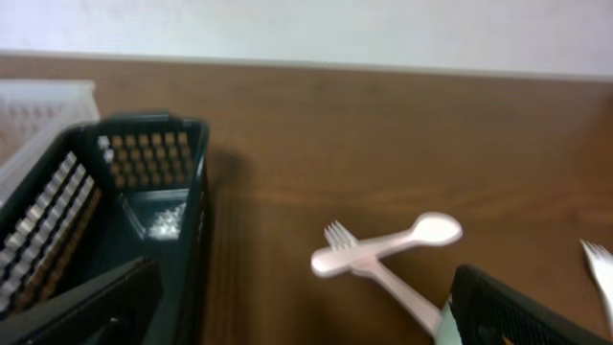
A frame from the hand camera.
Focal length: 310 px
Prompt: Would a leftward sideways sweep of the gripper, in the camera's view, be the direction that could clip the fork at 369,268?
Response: No

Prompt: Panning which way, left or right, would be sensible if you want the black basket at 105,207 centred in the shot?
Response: Left

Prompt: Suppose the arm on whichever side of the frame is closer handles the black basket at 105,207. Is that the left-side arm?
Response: Yes

